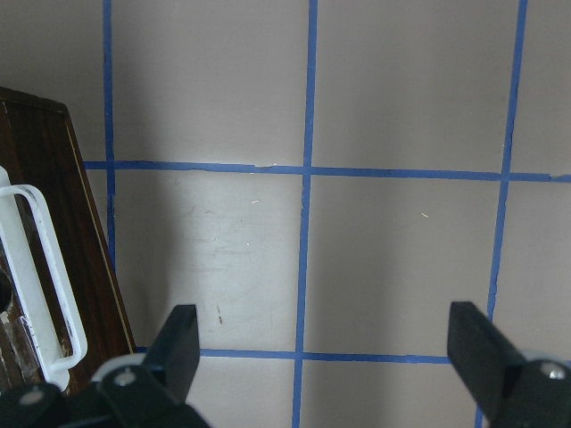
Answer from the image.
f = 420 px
(1) Is the target, the long white bar handle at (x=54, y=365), left or right of where the fingers are?
A: left
B: right
Solution: A
(2) What's the vertical misalignment between the gripper heading and the long white bar handle, seen in the wrist cam?
A: up: 5.2 inches
B: down: 5.2 inches
Solution: B
(3) Depth estimate for the long white bar handle, please.
A: 27.5 inches
B: 53.2 inches
C: 103.0 inches
D: 14.2 inches
Solution: D
